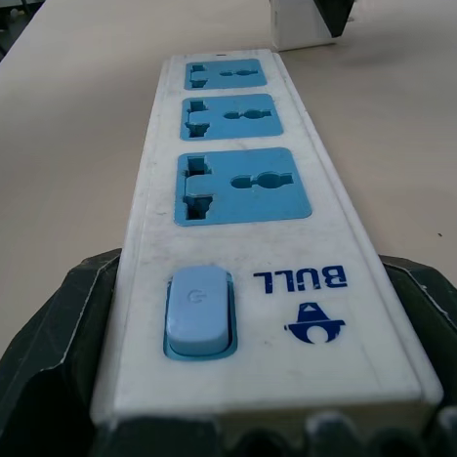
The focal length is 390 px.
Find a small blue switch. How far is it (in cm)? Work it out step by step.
Location: (196, 318)
Endpoints: (197, 267), (197, 355)
Apparent span = 355 - 267 = 88 px
Actual span ≈ 1.6 cm
Depth = focal length × actual span / apparent span = 390 × 1.6 / 88 = 7.1 cm
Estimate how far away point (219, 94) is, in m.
0.144
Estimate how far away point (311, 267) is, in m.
0.074
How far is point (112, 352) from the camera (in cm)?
6.5
